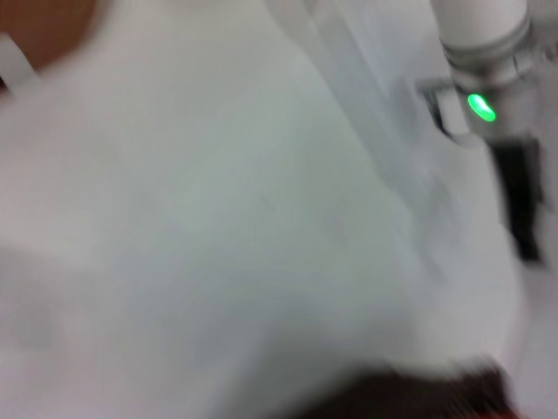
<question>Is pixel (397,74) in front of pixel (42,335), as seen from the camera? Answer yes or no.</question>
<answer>No.</answer>
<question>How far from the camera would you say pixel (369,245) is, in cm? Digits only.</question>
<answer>43.8</answer>
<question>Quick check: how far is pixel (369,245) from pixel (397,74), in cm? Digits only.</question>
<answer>15.5</answer>
